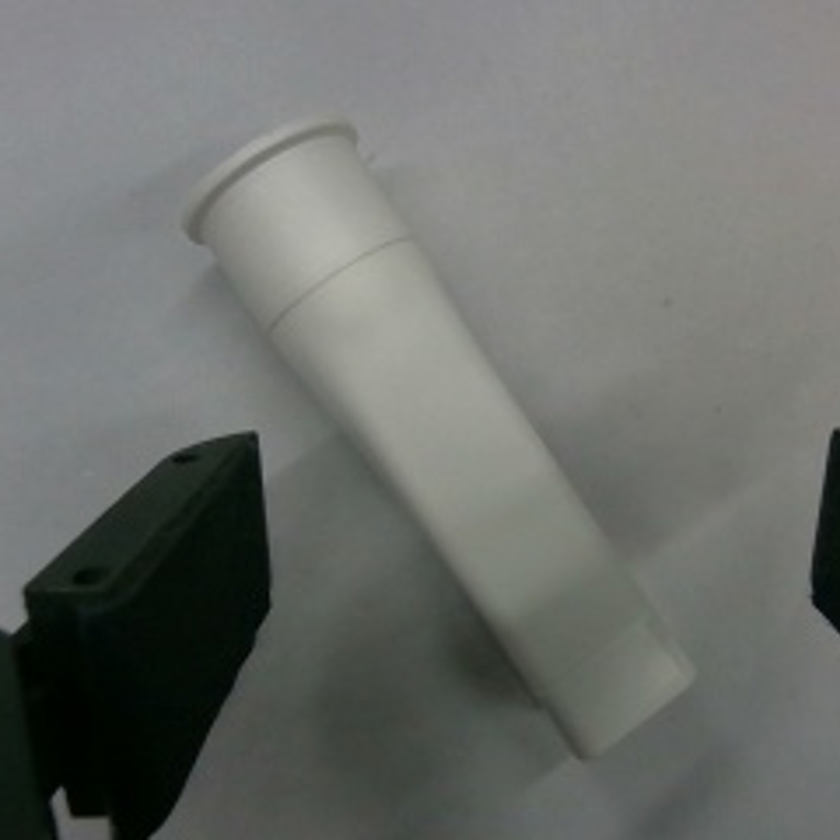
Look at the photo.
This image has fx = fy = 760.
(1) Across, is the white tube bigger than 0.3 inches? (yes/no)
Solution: yes
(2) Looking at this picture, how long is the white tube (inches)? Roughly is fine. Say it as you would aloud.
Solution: three inches
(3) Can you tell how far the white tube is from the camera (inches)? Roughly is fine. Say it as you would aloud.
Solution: four inches
